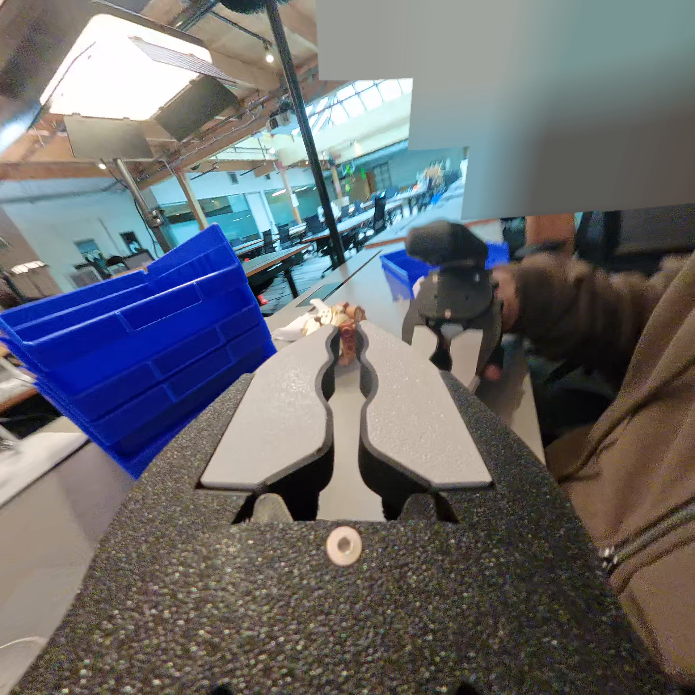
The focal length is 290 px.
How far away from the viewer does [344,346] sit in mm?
234

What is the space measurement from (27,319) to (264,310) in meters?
3.634

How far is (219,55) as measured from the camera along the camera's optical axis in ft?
13.966

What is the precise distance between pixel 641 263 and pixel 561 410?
0.510 meters

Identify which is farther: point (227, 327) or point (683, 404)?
point (227, 327)

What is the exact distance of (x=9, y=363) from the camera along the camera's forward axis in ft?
5.073

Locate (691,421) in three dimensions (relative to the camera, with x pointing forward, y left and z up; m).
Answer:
(0.141, -0.167, -0.036)

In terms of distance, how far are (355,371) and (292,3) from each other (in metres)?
5.626

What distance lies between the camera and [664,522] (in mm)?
135

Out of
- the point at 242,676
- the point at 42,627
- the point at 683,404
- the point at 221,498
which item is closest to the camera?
the point at 242,676

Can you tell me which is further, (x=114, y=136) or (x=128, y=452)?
(x=114, y=136)

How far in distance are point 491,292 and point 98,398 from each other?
35.6cm

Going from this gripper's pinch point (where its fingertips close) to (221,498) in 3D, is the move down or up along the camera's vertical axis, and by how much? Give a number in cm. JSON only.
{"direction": "down", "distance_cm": 4.1}

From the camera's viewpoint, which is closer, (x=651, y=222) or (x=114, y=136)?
(x=651, y=222)

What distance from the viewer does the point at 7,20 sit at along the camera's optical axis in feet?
6.910

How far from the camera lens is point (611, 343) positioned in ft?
1.019

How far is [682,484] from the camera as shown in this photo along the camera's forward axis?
13.6 cm

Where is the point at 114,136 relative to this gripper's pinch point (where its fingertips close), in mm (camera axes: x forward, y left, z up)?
(514, 525, 466)

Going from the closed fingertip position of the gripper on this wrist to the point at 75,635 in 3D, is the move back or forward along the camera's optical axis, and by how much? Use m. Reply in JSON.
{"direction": "back", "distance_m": 0.101}

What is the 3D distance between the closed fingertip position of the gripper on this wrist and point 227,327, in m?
0.243

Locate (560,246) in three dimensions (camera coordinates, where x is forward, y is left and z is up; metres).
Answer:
(1.326, -0.967, 0.460)

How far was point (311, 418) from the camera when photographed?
0.079 metres

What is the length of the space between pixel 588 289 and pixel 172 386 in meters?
0.442

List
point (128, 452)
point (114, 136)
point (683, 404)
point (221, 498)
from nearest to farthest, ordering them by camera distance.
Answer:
point (221, 498) < point (683, 404) < point (128, 452) < point (114, 136)

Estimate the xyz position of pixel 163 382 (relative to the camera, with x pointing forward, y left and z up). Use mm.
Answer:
(291, 184, -35)

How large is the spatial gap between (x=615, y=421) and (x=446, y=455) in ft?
0.659

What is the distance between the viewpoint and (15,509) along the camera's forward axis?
1.104 feet
